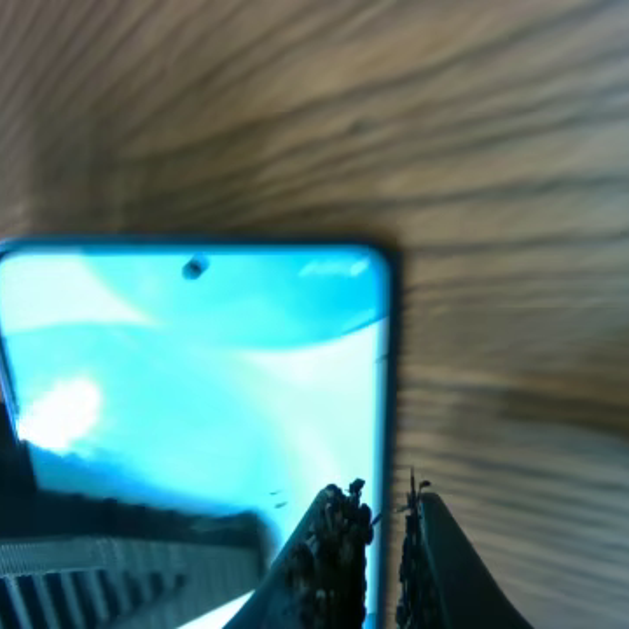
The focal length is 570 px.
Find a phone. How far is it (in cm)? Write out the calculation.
Location: (193, 352)
Endpoints: (4, 394), (392, 400)
Apparent span = sqrt((392 - 4)**2 + (400 - 394)**2) = 388 px
Actual span ~ 7.6 cm
Distance = focal length * actual span / apparent span = 570 * 7.6 / 388 = 11.2 cm
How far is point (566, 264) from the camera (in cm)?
9.6
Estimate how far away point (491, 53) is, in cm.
9.4
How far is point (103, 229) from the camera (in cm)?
19.4
